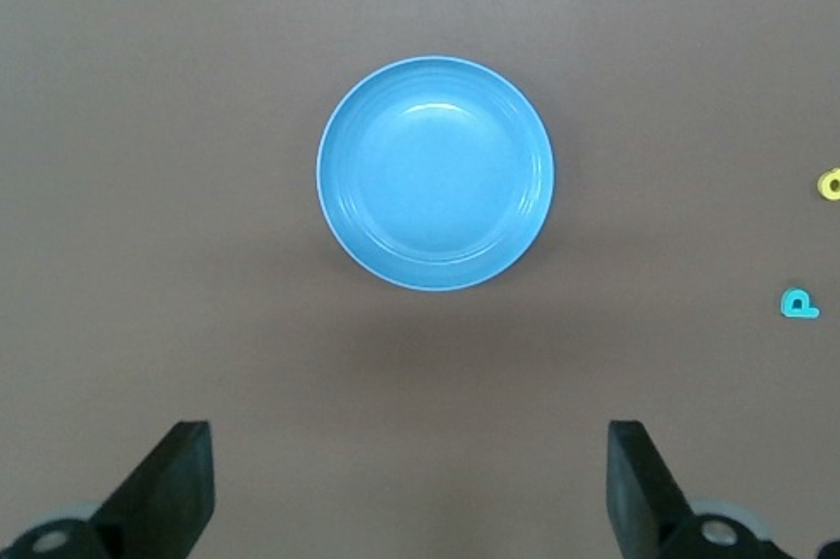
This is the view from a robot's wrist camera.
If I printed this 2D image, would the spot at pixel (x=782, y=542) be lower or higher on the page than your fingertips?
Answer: The spot at pixel (x=782, y=542) is lower in the 2D image.
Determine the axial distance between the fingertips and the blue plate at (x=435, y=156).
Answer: 41.6 cm along the approach axis.
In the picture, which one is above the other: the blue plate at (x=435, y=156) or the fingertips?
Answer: The blue plate at (x=435, y=156) appears above the fingertips in the picture.
